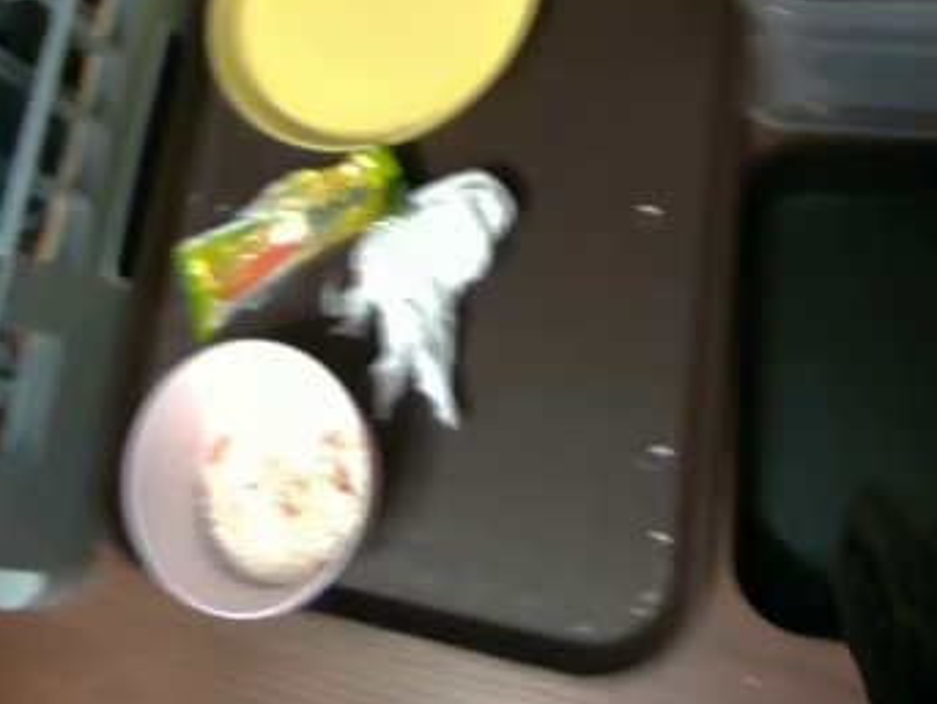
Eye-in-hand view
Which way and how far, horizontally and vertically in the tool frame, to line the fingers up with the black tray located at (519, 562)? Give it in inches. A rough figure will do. right 2 in / down 9 in
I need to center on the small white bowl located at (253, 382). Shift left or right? left
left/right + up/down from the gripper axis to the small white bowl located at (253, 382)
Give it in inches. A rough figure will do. left 3 in / down 7 in
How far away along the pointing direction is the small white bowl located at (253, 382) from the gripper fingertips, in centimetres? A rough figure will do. around 29 cm
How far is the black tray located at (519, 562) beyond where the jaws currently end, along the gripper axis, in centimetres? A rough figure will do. around 22 cm
